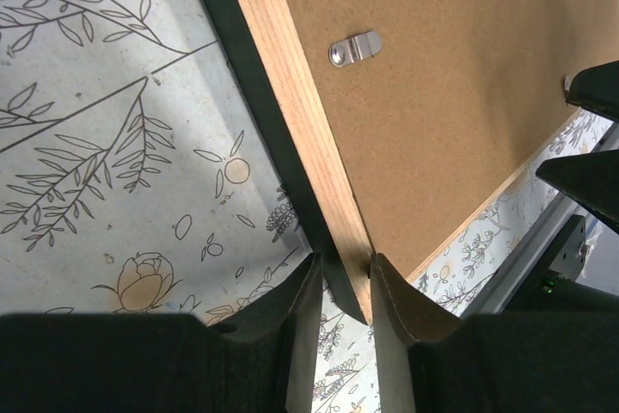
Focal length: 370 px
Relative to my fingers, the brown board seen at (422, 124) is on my right.
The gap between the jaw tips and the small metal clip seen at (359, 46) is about 8 cm.
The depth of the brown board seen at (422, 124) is 16 cm.
